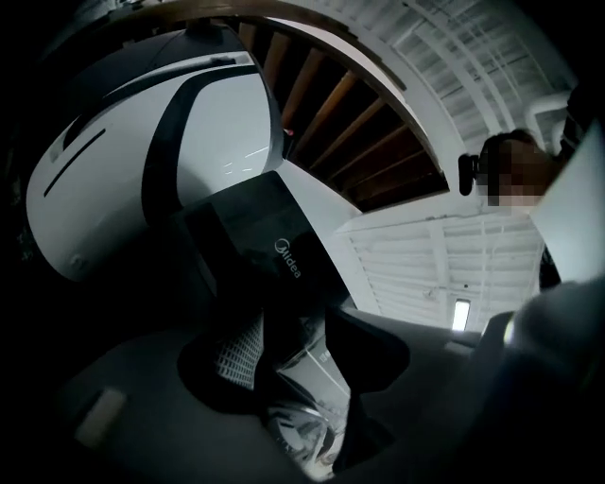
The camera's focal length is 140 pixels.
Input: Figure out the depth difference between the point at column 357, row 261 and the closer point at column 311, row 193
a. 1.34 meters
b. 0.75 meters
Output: a.
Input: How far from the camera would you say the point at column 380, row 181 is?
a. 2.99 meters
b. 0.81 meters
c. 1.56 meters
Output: c.
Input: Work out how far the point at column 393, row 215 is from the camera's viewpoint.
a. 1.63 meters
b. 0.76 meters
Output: a.
